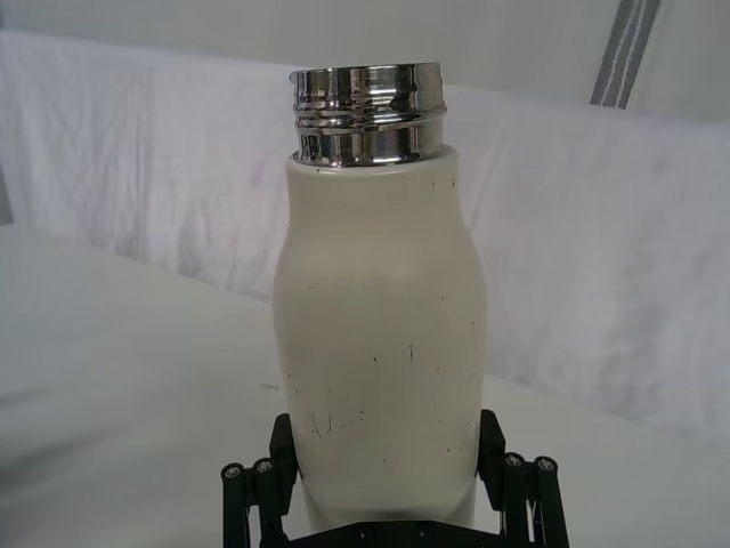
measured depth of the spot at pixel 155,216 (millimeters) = 732
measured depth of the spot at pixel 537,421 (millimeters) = 469
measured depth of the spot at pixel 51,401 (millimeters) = 381
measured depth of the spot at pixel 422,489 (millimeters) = 139
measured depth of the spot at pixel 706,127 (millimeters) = 448
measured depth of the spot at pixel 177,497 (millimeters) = 311
